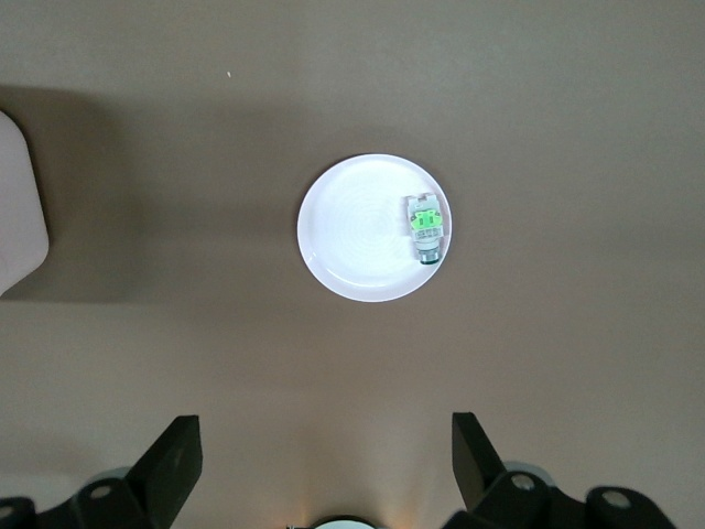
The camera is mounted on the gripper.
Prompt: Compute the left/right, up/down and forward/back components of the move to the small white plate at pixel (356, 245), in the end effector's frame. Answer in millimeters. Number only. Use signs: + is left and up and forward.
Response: (-16, 43, 372)

